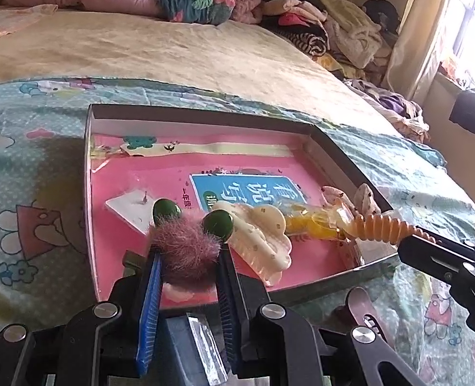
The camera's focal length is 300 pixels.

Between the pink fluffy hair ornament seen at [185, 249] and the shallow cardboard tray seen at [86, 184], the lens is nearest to the pink fluffy hair ornament.
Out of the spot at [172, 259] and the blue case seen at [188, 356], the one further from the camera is the blue case seen at [188, 356].
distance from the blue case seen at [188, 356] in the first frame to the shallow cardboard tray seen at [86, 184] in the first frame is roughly 13.8 centimetres
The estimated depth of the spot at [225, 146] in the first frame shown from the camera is 35.0 centimetres.
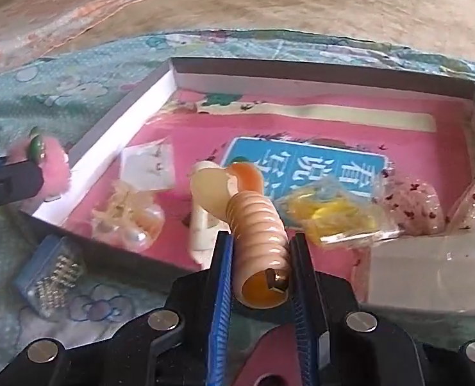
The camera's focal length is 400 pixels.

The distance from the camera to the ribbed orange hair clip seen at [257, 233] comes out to 12.1 centimetres.
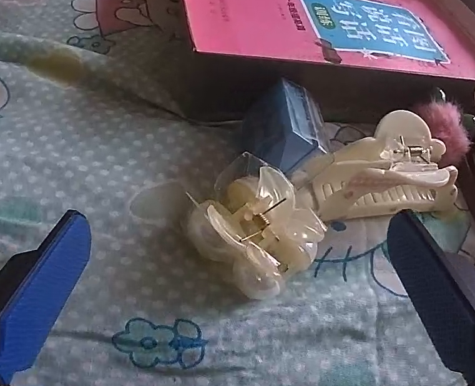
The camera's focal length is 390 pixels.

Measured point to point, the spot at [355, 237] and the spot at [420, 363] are 6.2 centimetres apart.
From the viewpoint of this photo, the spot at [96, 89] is 17.8 centimetres away.
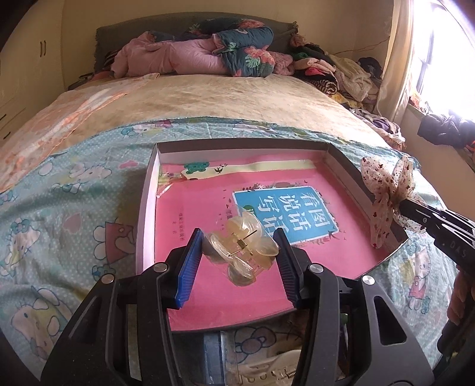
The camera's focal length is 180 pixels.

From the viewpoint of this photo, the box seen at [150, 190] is 18.1 centimetres away.
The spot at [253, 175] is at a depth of 26.0 centimetres.
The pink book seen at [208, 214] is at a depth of 20.0 centimetres.
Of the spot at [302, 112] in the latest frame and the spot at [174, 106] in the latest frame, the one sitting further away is the spot at [302, 112] in the latest frame.
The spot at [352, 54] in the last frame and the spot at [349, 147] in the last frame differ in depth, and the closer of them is the spot at [349, 147] in the last frame.
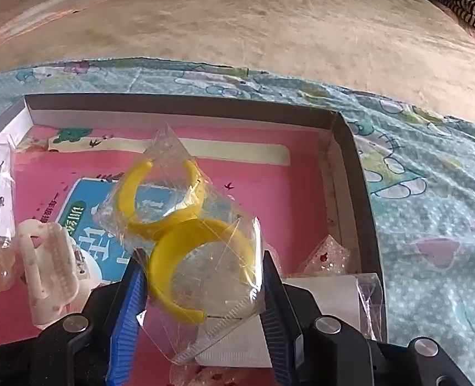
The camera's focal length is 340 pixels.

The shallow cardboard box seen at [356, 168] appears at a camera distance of 21.9 centimetres.
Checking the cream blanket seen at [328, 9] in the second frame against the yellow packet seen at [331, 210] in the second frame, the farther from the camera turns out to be the cream blanket.
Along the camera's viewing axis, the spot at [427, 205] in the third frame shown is 16.9 centimetres out.
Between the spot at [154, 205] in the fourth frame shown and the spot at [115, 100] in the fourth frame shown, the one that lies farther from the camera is the spot at [115, 100] in the fourth frame shown.
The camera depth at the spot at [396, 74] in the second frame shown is 30.9 centimetres.
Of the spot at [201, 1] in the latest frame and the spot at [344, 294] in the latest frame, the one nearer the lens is the spot at [344, 294] in the latest frame.
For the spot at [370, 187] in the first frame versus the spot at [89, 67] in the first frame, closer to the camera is the spot at [370, 187] in the first frame.
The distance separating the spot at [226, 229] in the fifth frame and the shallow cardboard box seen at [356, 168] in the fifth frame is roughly 14.2 centimetres.
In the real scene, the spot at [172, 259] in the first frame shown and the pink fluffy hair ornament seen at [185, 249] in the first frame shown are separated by 0.6 centimetres, point to point.
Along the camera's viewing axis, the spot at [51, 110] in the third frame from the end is 16.4 centimetres out.
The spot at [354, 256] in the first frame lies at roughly 24.7 centimetres from the camera.
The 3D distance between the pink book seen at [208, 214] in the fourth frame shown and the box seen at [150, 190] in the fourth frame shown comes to 6.9 centimetres.
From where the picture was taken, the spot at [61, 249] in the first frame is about 17.8 centimetres away.
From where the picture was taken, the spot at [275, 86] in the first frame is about 64.2 centimetres away.
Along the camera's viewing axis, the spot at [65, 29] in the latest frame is 54.4 centimetres out.
